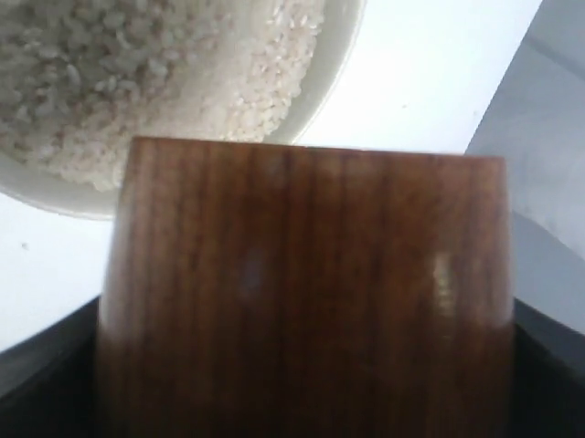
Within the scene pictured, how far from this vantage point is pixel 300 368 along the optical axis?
0.07 meters

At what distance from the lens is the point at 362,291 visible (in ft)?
0.23

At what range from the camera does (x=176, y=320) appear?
0.237 feet

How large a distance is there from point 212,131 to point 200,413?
10.2 cm

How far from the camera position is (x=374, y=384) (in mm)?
70

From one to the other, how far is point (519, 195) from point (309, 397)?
53.2 centimetres

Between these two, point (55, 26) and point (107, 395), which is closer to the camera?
point (107, 395)

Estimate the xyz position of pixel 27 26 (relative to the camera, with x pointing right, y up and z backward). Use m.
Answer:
(-0.060, 0.039, -0.103)

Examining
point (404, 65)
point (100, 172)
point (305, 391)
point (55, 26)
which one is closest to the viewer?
point (305, 391)

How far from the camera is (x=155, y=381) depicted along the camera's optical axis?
0.239 ft

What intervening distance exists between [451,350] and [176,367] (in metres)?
0.04

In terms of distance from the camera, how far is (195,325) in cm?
7.2

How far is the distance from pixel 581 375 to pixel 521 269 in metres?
0.54

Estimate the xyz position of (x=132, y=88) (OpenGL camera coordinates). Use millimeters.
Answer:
(-46, 32, -129)

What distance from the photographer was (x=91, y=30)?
0.11 metres

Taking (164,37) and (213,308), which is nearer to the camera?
(213,308)

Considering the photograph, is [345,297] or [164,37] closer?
[345,297]

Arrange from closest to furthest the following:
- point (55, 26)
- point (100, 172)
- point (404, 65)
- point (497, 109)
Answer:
point (55, 26)
point (100, 172)
point (404, 65)
point (497, 109)

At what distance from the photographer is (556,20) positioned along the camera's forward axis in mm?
463

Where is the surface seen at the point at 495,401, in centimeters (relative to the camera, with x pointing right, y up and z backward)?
(3.4, -3.4, -7.6)

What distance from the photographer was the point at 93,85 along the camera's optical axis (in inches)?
4.78

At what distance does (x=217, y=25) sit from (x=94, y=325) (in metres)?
0.09

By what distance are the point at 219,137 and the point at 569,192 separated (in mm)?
461
